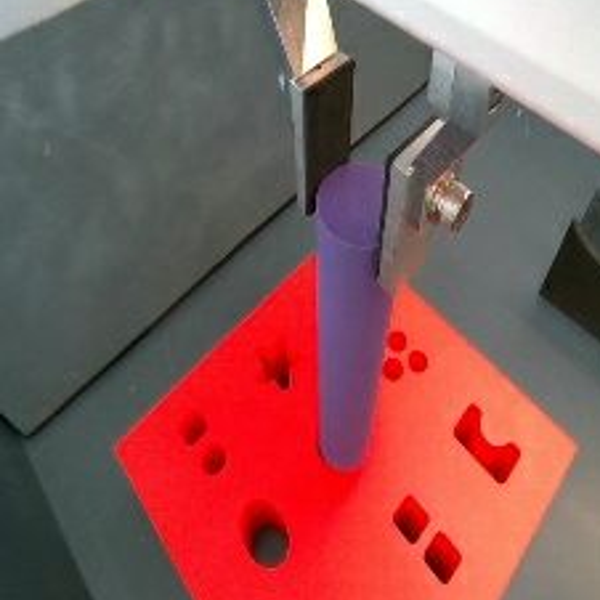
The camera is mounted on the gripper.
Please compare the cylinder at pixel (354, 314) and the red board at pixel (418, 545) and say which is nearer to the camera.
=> cylinder
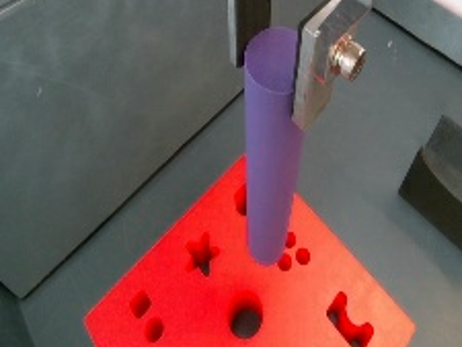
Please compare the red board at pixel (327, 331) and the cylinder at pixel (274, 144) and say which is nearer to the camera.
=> cylinder
